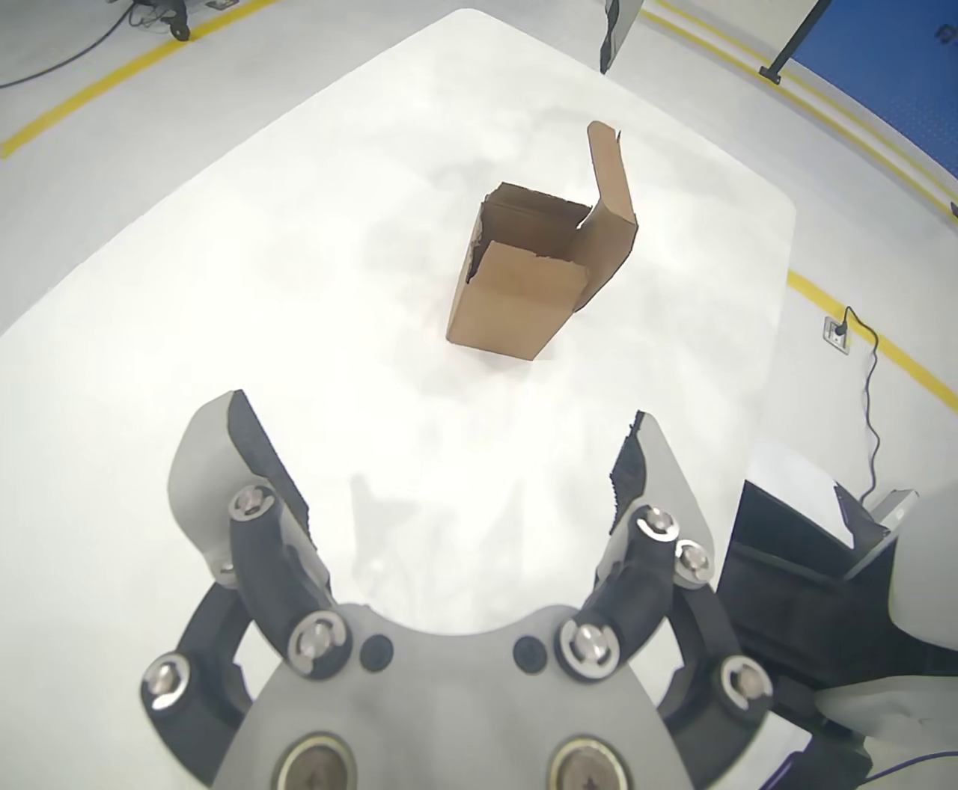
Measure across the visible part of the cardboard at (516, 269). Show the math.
Actual size ≈ 17.0 cm
Opposite edges: (449, 339), (621, 162)
Size in pixels = √((621 - 449)² + (339 - 162)²) = 247 px
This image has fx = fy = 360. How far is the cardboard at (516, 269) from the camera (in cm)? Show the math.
Distance from the camera = focal length · actual size / size in pixels = 360 · 17.0 / 247 = 24.8 cm
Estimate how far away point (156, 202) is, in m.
1.034
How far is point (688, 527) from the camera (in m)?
0.080
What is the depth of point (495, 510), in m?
0.274
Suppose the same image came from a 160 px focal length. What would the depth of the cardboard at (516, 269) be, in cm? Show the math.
Distance from the camera = focal length · actual size / size in pixels = 160 · 17.0 / 247 = 11.0 cm
